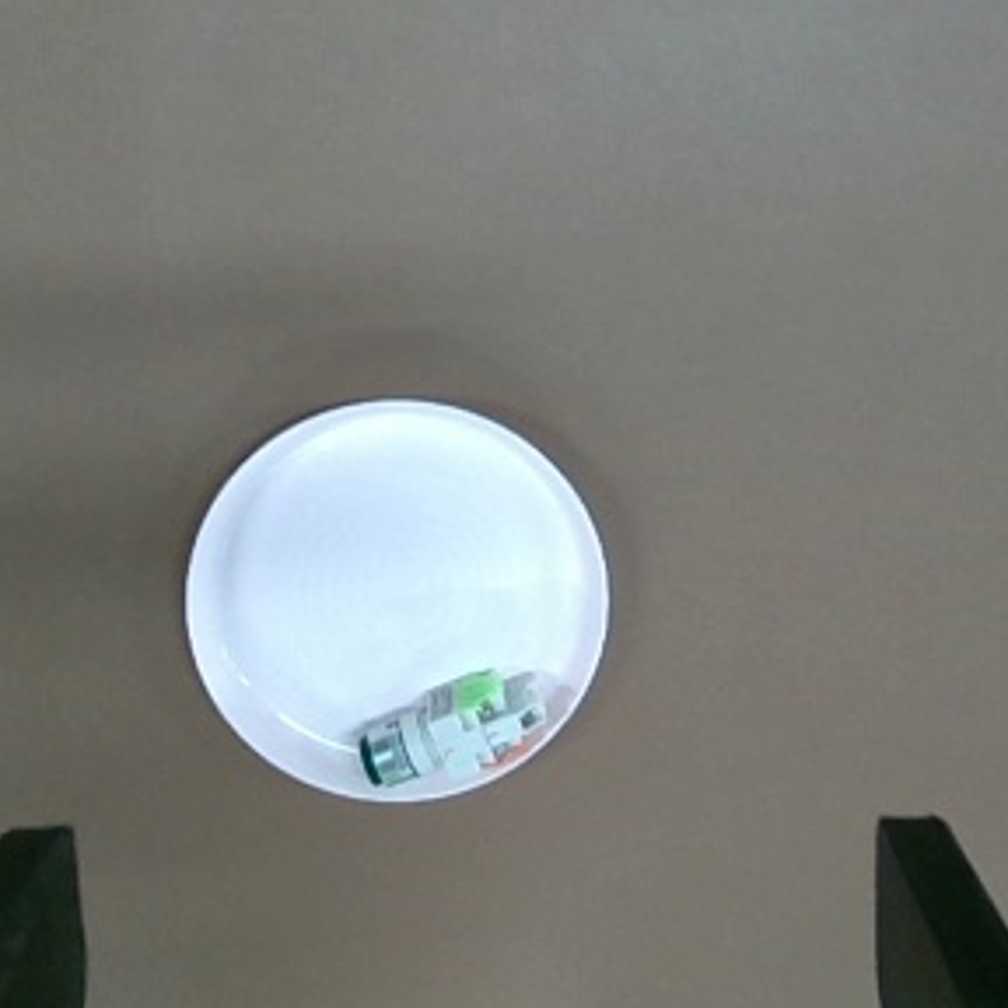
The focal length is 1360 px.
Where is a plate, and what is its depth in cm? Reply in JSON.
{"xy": [393, 551], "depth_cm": 60.5}
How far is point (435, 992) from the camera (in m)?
0.647
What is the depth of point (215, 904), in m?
0.631
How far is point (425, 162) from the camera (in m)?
0.583
